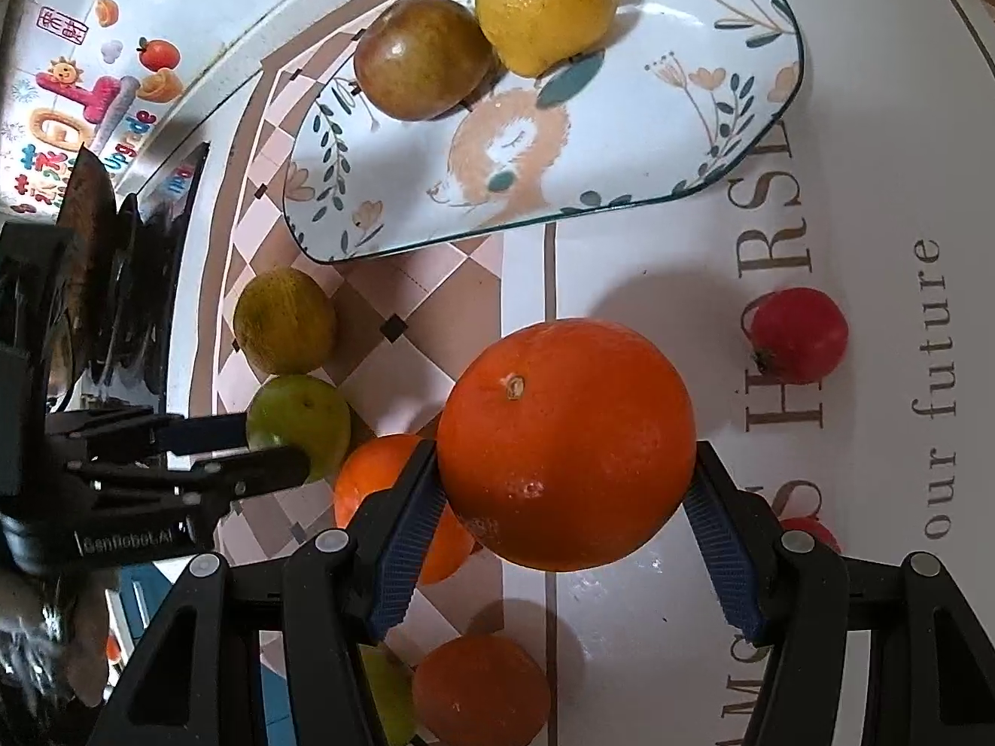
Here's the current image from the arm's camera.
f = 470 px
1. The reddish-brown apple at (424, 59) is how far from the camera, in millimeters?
Approximately 171 mm.
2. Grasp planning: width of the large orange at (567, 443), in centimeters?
I'd put it at 5.6 cm.
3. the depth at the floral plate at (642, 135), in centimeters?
Roughly 17.4 cm.
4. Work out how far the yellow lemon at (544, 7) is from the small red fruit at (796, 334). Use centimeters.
It comes to 15.1 cm.
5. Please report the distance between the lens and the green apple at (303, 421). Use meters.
0.184 m or so.
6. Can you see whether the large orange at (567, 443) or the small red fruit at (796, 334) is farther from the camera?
That would be the small red fruit.
